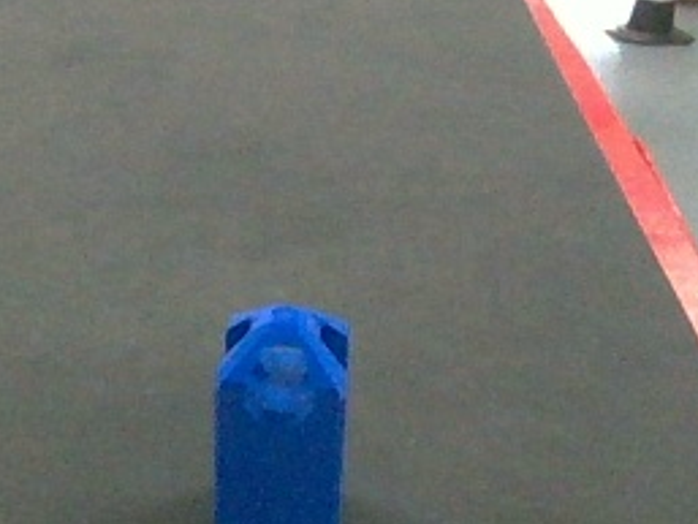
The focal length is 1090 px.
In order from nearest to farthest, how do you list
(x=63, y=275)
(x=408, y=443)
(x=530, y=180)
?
(x=408, y=443), (x=63, y=275), (x=530, y=180)

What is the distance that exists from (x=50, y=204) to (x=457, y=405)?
31.7 centimetres

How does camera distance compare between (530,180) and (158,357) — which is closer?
(158,357)

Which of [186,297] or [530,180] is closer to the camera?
[186,297]

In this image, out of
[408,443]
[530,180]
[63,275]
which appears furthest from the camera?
[530,180]

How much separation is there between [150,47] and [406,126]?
28.4cm

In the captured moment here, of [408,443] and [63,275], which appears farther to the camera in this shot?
[63,275]

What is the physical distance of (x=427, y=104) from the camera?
0.91 m

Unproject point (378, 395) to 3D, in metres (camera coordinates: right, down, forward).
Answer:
(0.013, 0.063, 0.508)

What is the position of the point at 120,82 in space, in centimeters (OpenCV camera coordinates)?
(-19.3, -15.1, 90.9)

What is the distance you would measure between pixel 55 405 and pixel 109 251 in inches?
6.52

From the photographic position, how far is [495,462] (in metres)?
0.47

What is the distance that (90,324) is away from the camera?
0.55 m

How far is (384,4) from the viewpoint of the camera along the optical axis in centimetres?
118.1

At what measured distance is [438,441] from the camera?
1.563 ft

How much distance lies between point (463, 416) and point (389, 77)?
522 millimetres

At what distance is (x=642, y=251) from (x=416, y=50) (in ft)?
1.38

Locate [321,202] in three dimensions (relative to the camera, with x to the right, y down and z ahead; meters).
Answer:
(-0.019, -0.038, 0.714)

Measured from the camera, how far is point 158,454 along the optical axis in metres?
0.45

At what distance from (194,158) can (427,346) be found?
0.949 ft

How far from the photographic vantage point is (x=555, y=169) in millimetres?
795

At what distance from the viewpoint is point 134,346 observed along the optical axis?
0.53 metres

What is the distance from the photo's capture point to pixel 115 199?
2.289ft
